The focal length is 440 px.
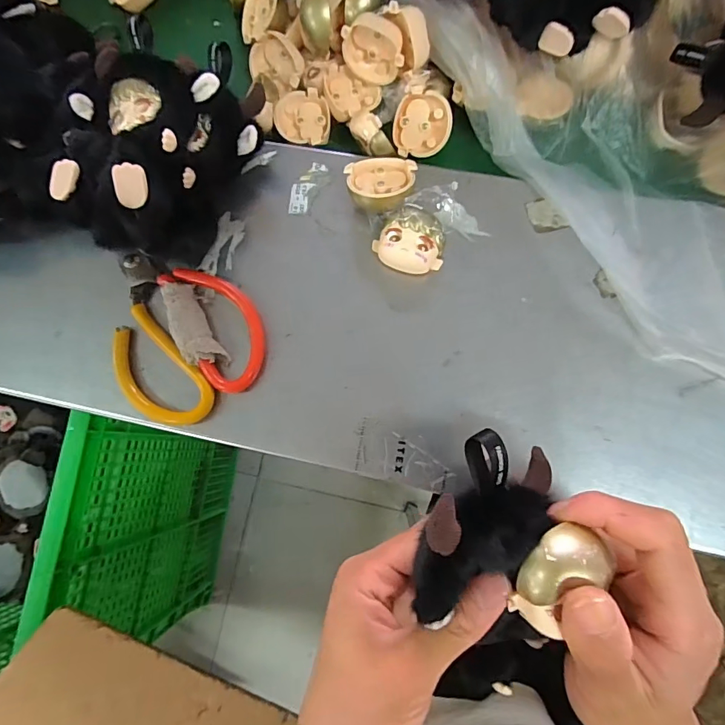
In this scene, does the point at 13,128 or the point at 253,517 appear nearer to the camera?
the point at 13,128

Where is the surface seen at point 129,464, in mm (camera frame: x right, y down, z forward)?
(-328, 143, 623)

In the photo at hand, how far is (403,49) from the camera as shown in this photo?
34.5 cm

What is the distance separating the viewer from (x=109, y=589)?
61.0 centimetres

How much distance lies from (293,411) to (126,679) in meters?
0.398

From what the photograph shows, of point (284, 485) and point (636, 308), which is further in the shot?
point (284, 485)

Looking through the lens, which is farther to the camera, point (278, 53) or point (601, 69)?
point (278, 53)

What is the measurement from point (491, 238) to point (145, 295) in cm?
26.5

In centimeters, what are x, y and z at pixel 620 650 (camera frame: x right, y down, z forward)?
(9.9, 11.1, 17.1)

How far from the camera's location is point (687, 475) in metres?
0.293

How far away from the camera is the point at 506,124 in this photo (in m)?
0.347

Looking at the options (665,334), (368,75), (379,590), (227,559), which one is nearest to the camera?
(379,590)

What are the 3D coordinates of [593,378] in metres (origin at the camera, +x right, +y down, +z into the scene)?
(0.162, 0.011, 0.310)

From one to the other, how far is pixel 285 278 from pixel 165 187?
97 millimetres

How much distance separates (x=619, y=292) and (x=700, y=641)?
0.204 meters

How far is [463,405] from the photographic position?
0.312 metres

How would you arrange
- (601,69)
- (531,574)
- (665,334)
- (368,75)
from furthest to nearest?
(368,75) → (601,69) → (665,334) → (531,574)

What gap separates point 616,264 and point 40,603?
628 millimetres

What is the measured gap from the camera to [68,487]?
500mm

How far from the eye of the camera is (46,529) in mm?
482

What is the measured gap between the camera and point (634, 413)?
0.996ft

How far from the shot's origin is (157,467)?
69.6 cm

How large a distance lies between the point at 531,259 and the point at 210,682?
0.557m
